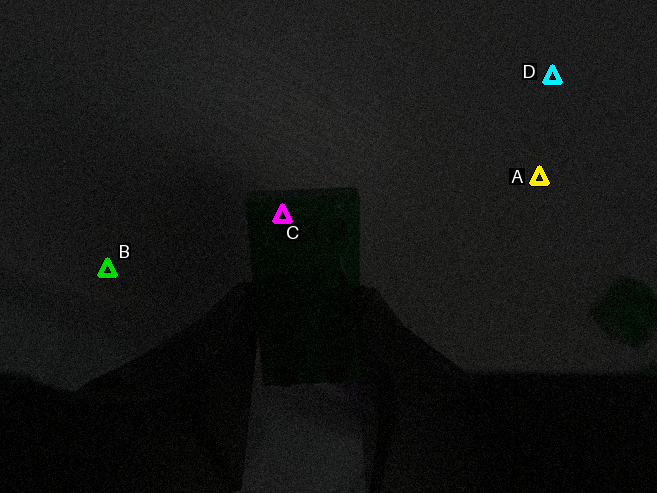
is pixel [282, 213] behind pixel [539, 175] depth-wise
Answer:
no
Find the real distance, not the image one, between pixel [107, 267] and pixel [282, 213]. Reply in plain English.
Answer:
Just about 144 mm.
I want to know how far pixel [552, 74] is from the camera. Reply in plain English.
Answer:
Somewhere near 268 mm.
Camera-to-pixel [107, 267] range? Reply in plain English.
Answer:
239 mm from the camera.
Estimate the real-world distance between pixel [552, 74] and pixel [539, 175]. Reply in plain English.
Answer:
approx 57 mm
